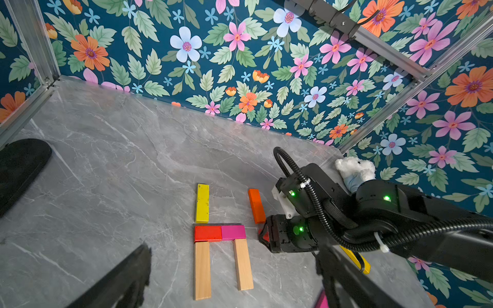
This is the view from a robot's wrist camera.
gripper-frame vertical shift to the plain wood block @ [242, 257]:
down: 26.8 cm
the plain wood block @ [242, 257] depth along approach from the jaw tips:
17.8 cm
